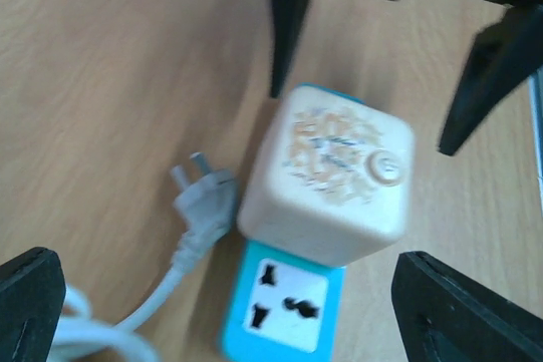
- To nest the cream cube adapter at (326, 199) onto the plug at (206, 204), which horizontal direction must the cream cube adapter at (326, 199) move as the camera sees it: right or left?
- left
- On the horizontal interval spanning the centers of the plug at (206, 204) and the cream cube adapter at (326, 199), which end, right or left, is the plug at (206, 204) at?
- left
